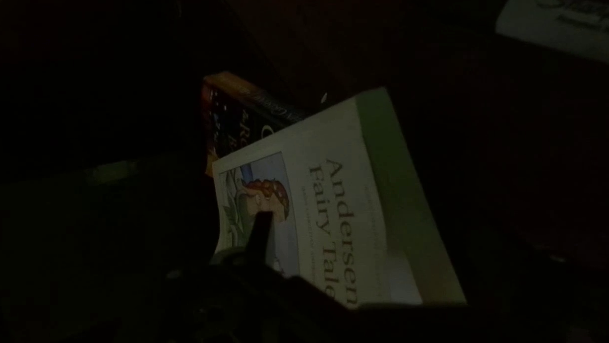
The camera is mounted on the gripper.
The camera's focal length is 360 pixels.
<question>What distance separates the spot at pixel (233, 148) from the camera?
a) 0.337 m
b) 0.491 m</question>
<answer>a</answer>
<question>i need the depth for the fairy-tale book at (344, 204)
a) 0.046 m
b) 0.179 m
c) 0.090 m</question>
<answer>b</answer>
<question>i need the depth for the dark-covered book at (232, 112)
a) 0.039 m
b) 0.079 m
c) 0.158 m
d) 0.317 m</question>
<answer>d</answer>
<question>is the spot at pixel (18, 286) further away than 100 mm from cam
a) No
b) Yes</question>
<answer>b</answer>
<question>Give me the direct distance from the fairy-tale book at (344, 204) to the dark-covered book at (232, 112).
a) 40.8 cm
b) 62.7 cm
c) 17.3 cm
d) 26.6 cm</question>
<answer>c</answer>
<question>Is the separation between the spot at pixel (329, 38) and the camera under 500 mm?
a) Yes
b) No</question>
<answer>a</answer>
